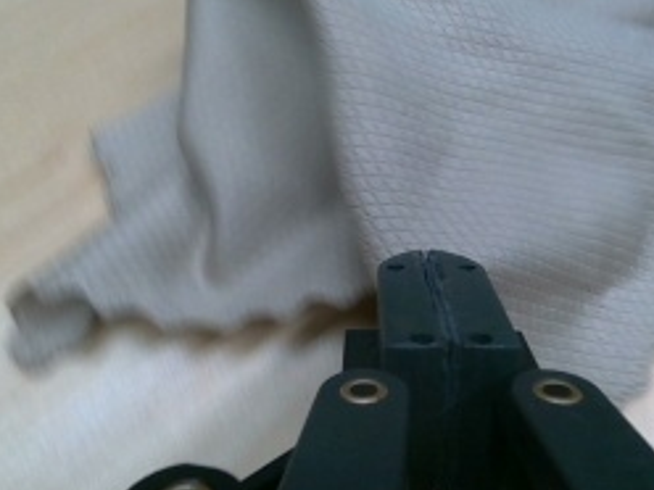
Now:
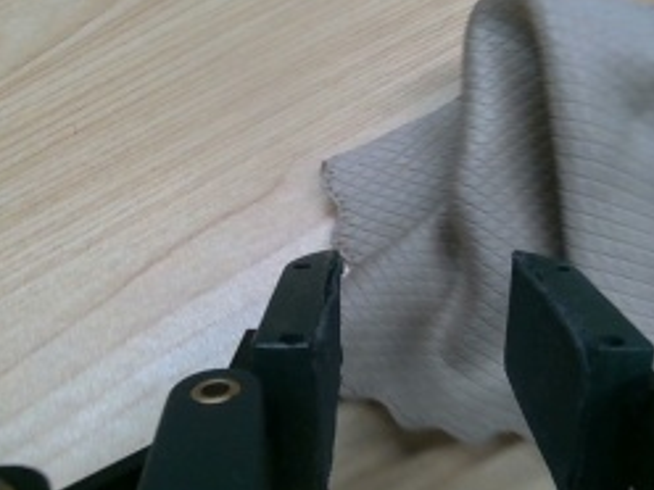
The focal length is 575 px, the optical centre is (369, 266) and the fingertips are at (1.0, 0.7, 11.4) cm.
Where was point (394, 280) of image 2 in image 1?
[152, 222]
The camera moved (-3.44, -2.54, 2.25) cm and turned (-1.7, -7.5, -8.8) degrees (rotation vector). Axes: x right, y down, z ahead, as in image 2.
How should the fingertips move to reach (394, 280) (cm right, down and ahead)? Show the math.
Same point in image 1: (152, 222)
Lens distortion: small
With the camera's turn undone = (152, 222) rotated by (1.7, 7.5, 8.8) degrees = (244, 181)
Shift in x = 244 − 394 = -150 px
Pixels from centre = 244 − 369 = -125 px
Depth = (focal length × move right − pixels from centre × move ahead) ÷ shift = (575 × (-3.44) − (-125) × 2.25) ÷ (-150) = (-1978 − (-281.25)) ÷ (-150) = -1696.75 ÷ (-150) = 11.3 cm
Right of the camera = (x − centre x) × depth ÷ focal length = (394 − 369) × 11.3 ÷ 575 = 0.5 cm
Down from the camera = (y − centre y) × depth ÷ focal length = (280 − 266) × 11.3 ÷ 575 = 0.3 cm
Offset = (right, down, depth) − fingertips = (0.5, 0.3, 11.3) − (1.0, 0.7, 11.4) = (-0.5, -0.4, -0.1) cm
Between the fingers? yes
